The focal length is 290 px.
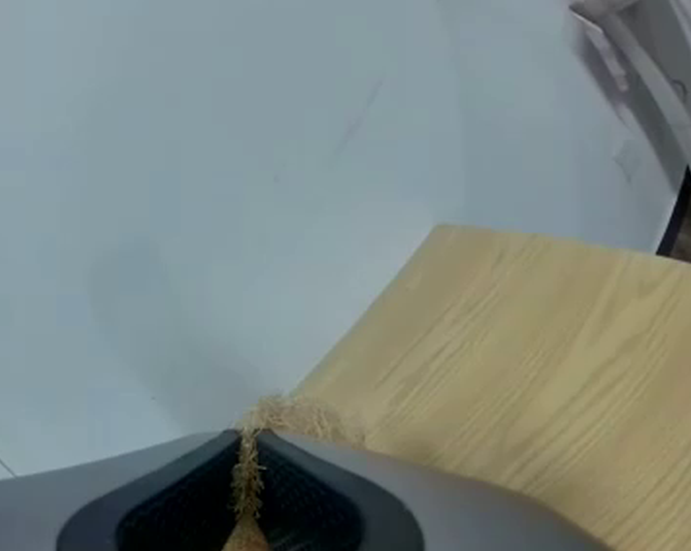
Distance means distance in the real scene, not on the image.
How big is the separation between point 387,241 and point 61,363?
2.927 ft

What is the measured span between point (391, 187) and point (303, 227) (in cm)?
18.7

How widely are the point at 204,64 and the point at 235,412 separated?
0.784m

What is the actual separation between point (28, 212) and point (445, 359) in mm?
914

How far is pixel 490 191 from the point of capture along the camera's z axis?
616mm

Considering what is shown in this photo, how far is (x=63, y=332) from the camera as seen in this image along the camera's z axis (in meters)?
0.505

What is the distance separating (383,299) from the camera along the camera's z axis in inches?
23.32

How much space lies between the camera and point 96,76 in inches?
16.19

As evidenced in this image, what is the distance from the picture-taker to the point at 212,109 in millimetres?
485

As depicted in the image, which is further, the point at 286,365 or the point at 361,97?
the point at 286,365

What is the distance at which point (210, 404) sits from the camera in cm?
61.3

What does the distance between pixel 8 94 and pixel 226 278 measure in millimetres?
785

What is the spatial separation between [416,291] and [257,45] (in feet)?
1.802

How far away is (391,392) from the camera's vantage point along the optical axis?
0.383 metres

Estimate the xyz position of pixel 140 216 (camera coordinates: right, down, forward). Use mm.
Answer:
(-414, -132, 497)

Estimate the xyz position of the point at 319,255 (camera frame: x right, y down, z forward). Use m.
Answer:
(-0.050, -0.040, 0.581)

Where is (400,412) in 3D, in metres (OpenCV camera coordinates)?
(0.072, 0.159, 0.339)

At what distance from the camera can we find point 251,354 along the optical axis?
1.975ft

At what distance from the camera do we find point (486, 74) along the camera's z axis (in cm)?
56.5

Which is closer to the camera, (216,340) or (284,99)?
(284,99)

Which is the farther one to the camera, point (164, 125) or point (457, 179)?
point (457, 179)
